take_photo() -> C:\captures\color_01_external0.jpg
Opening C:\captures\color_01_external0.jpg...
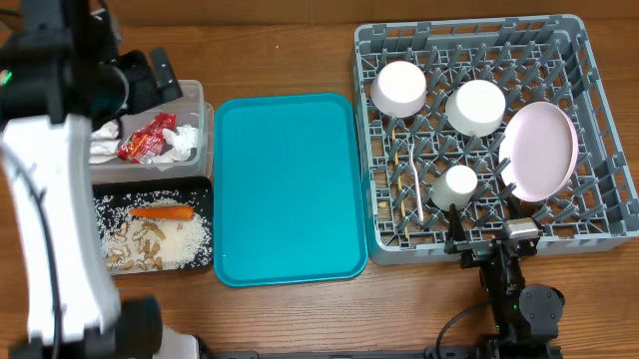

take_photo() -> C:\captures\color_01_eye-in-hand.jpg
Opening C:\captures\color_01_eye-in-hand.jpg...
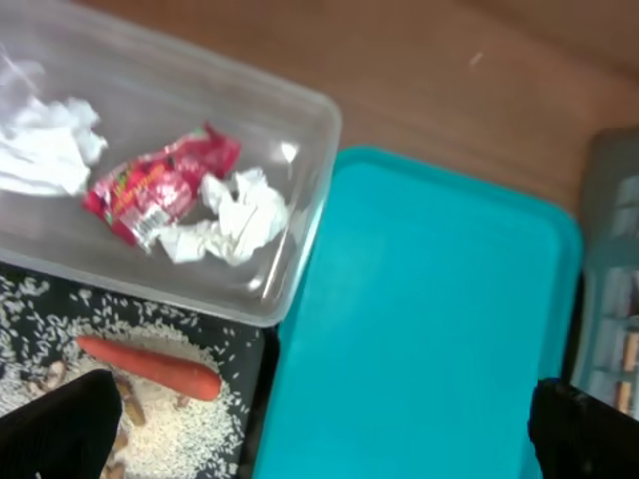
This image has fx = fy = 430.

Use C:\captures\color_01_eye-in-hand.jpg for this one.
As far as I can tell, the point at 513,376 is 0.461 metres from the camera.
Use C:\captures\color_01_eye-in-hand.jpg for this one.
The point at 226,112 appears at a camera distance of 0.417 metres.
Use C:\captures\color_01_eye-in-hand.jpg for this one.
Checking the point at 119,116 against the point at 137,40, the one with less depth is the point at 137,40.
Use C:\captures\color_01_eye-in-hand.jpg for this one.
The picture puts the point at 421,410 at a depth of 0.440 metres.
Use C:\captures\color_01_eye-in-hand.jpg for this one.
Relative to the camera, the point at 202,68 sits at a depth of 0.339 metres.
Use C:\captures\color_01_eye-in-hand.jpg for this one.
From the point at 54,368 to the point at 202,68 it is 0.285 metres.
